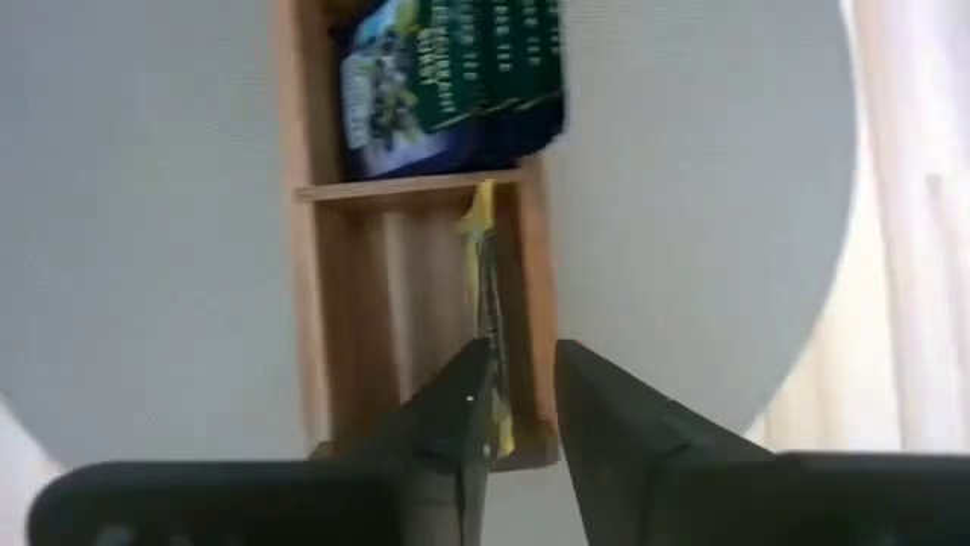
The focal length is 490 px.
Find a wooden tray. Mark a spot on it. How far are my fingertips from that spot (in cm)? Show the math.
Where the fingertips would meet: at (528, 361), depth ≈ 10.9 cm
Wooden tray: at (375, 243), depth ≈ 18.8 cm
Ahead = object depth − fingertip depth = 18.8 − 10.9 = 7.9 cm
Right of the fingertips ≈ -5.1 cm
Down from the fingertips ≈ -3.1 cm
Total distance = √(ahead² + right² + down²) = √(7.9² + (-5.1)² + (-3.1)²) = 9.9 cm
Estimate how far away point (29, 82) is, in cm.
19.7
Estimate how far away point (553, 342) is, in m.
0.15
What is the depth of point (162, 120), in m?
0.20
